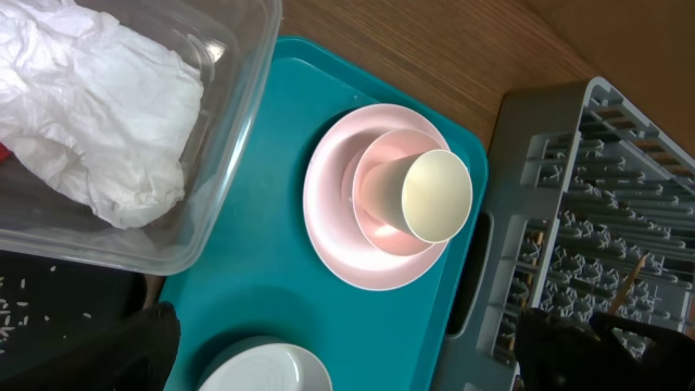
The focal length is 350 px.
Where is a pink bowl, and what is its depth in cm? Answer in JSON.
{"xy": [393, 241], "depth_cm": 33.0}
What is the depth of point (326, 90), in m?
0.338
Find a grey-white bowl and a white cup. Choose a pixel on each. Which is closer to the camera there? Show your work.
Grey-white bowl: pixel (272, 373), depth ≈ 32.4 cm
White cup: pixel (437, 196), depth ≈ 29.1 cm
Compare the depths: 29.1 < 32.4
Closer to the camera: white cup
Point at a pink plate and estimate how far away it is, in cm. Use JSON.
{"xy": [325, 217], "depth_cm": 33.4}
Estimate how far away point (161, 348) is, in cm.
8.6
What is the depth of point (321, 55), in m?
0.322
